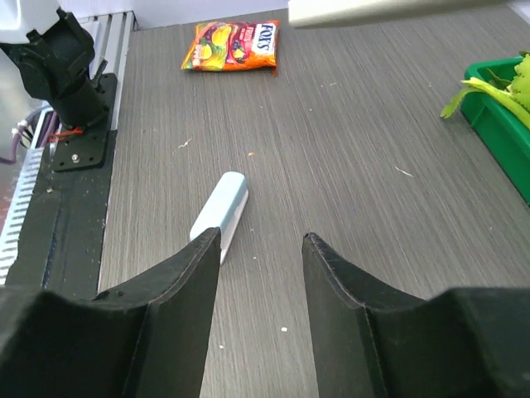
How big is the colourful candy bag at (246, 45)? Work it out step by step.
Actual size ≈ 13.9 cm
Edges: (193, 43), (276, 47)
Size in the image = √((276 − 193)² + (47 − 43)²) = 83 px
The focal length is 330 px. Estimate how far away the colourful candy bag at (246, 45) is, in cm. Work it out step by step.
Distance = focal length × actual size ÷ size in the image = 330 × 13.9 ÷ 83 = 55.3 cm
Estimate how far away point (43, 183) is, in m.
0.426
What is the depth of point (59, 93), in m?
0.401
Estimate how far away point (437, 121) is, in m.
0.445
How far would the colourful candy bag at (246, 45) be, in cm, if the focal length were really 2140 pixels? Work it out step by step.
Distance = focal length × actual size ÷ size in the image = 2140 × 13.9 ÷ 83 = 358.4 cm
